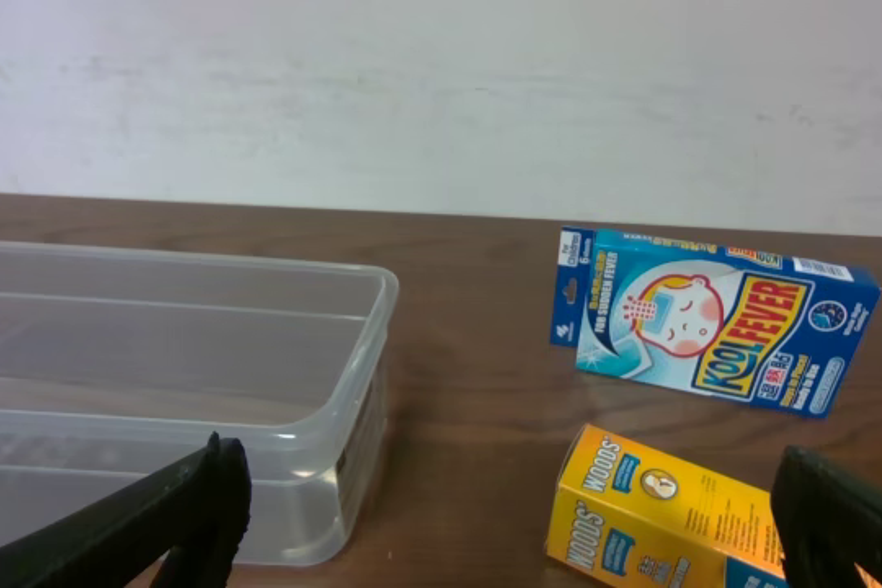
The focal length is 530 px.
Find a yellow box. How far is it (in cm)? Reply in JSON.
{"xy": [662, 523], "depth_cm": 21.4}
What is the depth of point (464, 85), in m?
0.539
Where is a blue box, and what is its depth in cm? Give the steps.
Position in the image: (708, 319)
Edges: (556, 290), (856, 346)
Span in pixels = √((856 − 556)² + (346 − 290)²) = 305 px
Actual span ≈ 19.3 cm
Depth = focal length × actual span ÷ span in pixels = 530 × 19.3 ÷ 305 = 33.5 cm
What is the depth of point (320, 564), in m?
0.251
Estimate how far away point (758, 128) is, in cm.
56.0
